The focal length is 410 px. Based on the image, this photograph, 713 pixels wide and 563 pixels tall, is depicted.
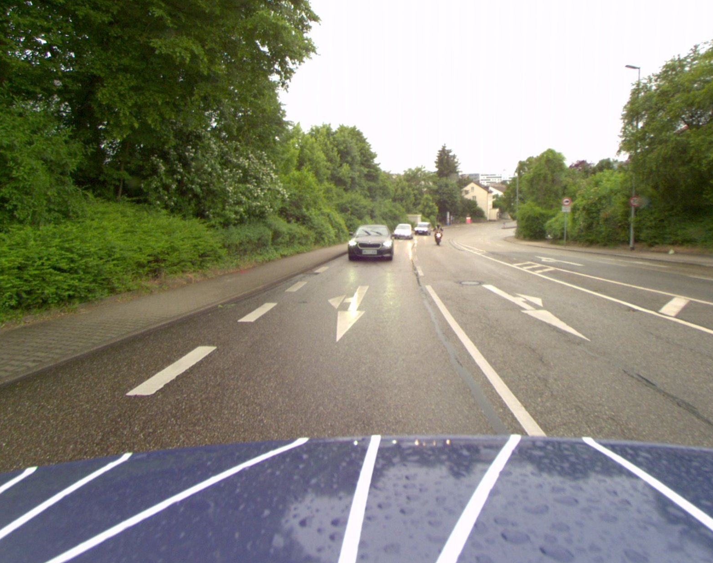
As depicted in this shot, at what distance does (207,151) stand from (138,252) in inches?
264

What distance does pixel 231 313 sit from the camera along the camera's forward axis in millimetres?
8326

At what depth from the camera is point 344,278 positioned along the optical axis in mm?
12686

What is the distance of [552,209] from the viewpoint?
4555 centimetres

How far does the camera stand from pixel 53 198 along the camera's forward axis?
8118 mm

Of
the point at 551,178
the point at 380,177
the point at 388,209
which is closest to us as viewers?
the point at 551,178

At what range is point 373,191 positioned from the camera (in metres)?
60.8

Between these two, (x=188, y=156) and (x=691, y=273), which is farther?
(x=691, y=273)

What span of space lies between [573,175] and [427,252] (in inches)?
1463

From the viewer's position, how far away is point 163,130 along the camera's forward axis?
11515mm

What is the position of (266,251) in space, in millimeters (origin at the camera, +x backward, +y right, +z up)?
(-15371, -3284, 1156)

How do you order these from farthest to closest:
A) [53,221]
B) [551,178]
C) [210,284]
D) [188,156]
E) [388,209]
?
[388,209] > [551,178] > [188,156] > [210,284] > [53,221]

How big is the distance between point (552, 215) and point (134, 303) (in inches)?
1727

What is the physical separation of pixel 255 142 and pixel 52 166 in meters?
17.6

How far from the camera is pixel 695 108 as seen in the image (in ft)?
53.1

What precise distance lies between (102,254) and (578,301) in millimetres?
9618

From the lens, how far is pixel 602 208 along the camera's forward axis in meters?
27.1

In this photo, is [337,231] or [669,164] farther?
[337,231]

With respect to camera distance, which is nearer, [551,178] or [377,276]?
[377,276]

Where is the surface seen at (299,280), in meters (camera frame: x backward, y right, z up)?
(-12.45, -1.66, 0.08)

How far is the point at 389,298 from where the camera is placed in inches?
395

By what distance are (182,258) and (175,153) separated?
414 cm

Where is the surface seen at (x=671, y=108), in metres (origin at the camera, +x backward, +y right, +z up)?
(-16.92, 14.07, 7.69)
